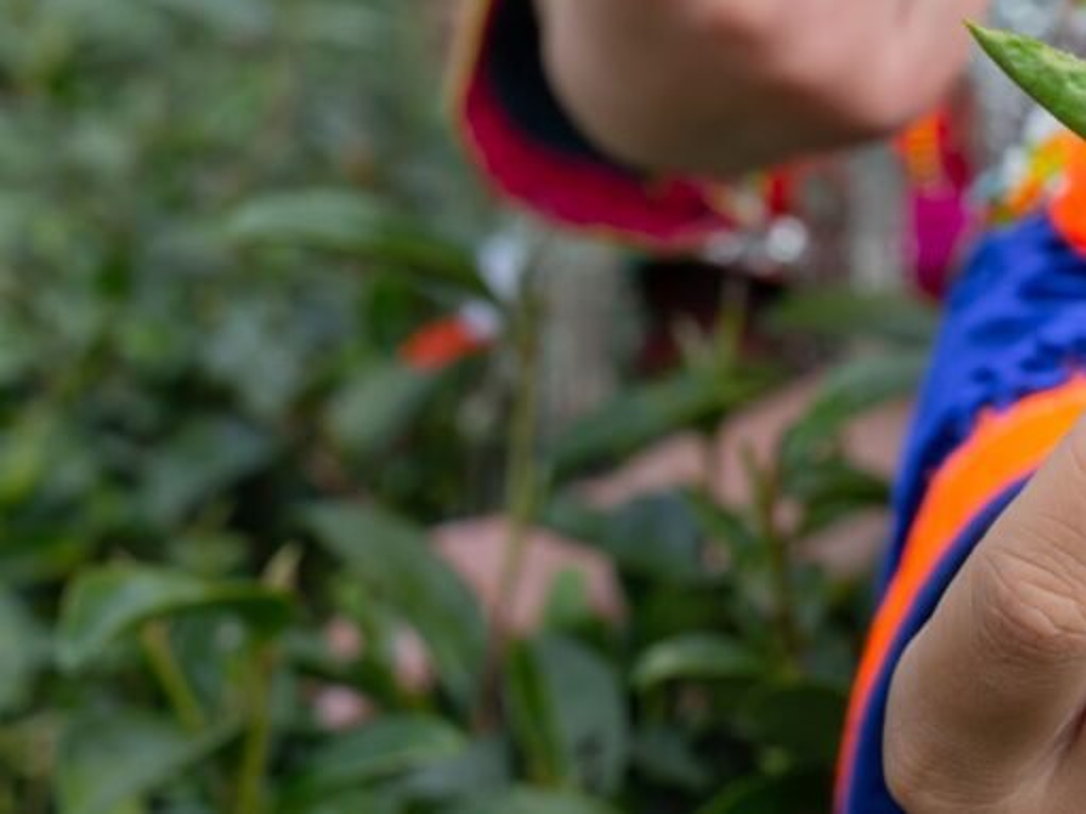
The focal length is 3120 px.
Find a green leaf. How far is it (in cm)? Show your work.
Location: (353, 234)
Edges: (241, 209), (477, 264)
Span in pixels = sqrt((477 - 241)^2 + (264 - 209)^2) = 242 px
True span ≈ 5.9 cm
Distance = focal length * true span / span in pixels = 3120 * 5.9 / 242 = 76.1 cm
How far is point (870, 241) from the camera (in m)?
0.970
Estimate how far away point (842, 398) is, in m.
0.693
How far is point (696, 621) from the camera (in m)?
0.714
